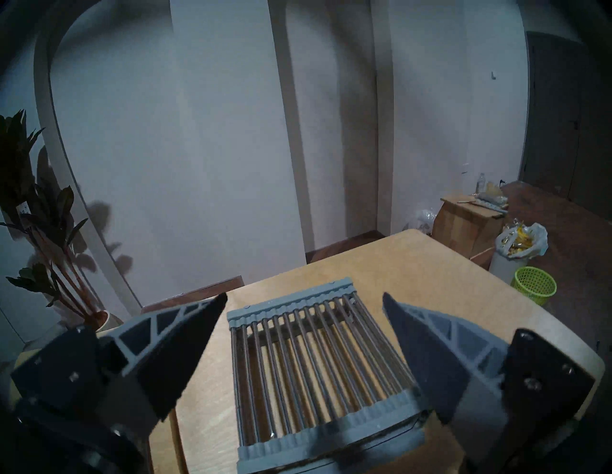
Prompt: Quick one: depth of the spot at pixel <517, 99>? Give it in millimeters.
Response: 2273 mm or so.

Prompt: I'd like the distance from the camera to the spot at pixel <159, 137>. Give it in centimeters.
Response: 124.0 cm or so.

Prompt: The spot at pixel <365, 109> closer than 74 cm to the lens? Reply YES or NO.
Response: NO

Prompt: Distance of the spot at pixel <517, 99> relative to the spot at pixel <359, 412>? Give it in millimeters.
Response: Around 3860 mm, point to point.

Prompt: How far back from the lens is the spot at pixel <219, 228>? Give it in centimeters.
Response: About 160.8 cm from the camera.

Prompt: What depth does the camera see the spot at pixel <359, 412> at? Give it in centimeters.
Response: Looks like 22.4 cm.

